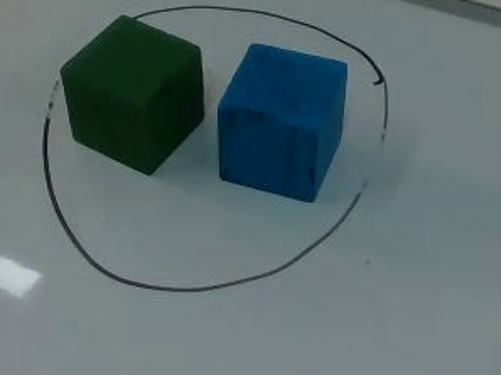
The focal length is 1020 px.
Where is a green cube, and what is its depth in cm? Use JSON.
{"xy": [134, 90], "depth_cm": 48.2}
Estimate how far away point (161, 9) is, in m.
0.60
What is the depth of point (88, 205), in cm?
50.2
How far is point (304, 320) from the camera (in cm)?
45.8
